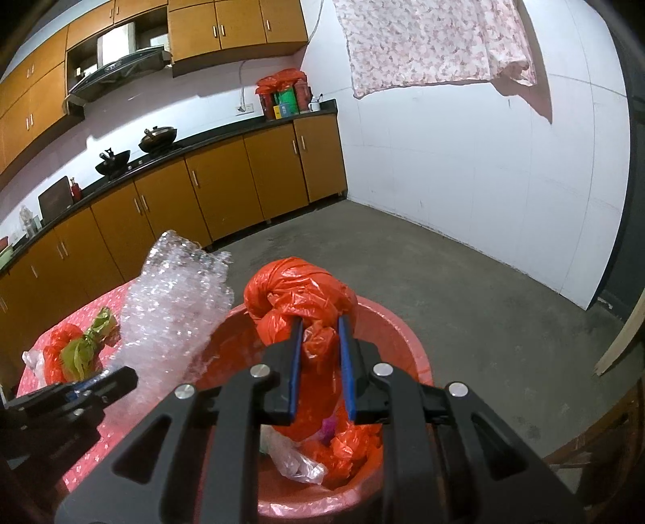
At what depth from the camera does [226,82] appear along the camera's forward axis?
5.331 feet

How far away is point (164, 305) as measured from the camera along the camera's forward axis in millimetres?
145

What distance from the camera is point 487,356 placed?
65.8 centimetres

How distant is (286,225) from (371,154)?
806 mm

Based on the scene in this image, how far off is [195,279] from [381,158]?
160.3 centimetres

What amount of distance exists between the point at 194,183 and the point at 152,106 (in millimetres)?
973

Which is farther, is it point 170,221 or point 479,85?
point 170,221

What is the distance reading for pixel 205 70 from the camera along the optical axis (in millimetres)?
1477

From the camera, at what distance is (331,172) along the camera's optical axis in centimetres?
189.7

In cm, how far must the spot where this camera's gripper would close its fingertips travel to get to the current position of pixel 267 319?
3.0

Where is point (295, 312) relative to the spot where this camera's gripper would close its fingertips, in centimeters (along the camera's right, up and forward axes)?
(-1.3, 1.3, -1.4)

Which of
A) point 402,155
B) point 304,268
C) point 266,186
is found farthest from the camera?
point 266,186

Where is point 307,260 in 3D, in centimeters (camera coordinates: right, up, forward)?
(-7.6, 1.8, 138.2)

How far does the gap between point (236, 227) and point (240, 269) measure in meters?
0.439

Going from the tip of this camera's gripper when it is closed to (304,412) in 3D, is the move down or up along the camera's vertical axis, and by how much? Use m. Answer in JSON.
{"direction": "down", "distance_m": 0.031}

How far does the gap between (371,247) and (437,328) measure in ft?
2.165

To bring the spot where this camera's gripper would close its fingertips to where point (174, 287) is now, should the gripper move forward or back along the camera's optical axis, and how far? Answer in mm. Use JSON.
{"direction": "forward", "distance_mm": 24}

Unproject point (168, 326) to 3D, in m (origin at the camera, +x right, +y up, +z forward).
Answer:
(-0.104, -0.043, 0.142)

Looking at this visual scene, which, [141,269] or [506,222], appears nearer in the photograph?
[506,222]

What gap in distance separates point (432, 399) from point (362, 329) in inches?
9.84

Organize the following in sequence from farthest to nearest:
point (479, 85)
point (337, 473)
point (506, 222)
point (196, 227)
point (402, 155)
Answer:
1. point (196, 227)
2. point (402, 155)
3. point (506, 222)
4. point (479, 85)
5. point (337, 473)

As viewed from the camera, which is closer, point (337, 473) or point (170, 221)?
point (337, 473)

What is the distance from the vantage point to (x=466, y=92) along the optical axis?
2.568 feet

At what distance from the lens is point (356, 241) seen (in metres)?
1.463

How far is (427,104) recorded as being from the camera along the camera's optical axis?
1.008 m

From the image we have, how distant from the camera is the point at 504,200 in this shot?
2.910ft

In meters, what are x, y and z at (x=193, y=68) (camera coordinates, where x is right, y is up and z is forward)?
(-1.057, 1.615, 1.361)
